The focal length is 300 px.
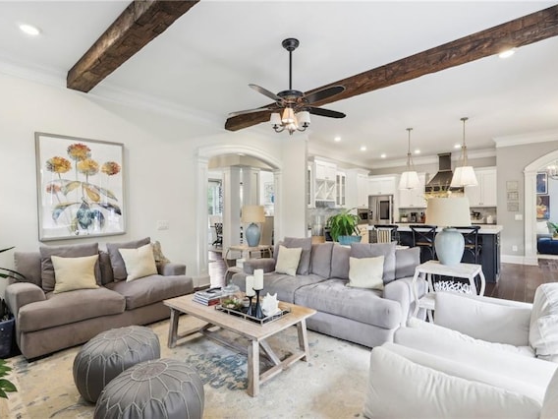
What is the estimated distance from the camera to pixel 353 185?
8766 millimetres

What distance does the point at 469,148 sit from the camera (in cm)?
790

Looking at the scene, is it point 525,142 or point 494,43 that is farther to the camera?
point 525,142

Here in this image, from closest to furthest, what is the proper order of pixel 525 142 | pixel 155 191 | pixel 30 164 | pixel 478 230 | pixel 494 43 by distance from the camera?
pixel 494 43
pixel 30 164
pixel 155 191
pixel 478 230
pixel 525 142

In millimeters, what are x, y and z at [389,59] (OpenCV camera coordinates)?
(1179, -1599, 3234)

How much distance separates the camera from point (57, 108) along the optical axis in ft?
11.8

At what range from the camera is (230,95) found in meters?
4.34

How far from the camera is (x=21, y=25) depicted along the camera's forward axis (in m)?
2.65

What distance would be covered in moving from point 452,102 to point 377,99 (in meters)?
1.16

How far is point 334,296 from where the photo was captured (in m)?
3.16

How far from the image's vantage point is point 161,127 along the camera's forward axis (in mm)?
4602

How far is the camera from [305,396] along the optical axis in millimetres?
2182

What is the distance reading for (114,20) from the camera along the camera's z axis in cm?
257

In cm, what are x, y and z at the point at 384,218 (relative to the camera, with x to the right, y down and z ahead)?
(330, 29, 948)

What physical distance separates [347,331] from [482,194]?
698 centimetres

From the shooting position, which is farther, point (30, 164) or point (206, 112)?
point (206, 112)

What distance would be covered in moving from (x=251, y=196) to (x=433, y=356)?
274 inches

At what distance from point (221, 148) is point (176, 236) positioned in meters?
1.71

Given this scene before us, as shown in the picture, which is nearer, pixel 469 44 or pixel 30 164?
pixel 469 44

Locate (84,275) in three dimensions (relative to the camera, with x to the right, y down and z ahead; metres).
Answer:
(-2.08, 0.71, 3.24)

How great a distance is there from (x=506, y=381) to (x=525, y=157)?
24.6 feet

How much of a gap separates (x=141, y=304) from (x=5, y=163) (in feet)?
6.90

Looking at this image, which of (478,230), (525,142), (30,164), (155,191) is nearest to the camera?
(30,164)
